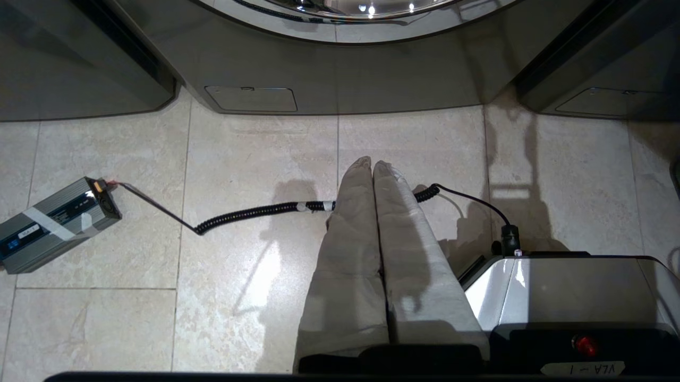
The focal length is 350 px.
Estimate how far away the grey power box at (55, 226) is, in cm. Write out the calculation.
Physical size ≈ 11.0 cm
Edge pixels: (41, 201), (68, 250)
Size in pixels = √((68 − 41)² + (250 − 201)²) = 56 px
Depth = focal length × physical size / size in pixels = 350 × 11.0 / 56 = 68.8 cm
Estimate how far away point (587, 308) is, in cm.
50.0
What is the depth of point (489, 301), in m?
0.511
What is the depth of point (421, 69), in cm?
58.6
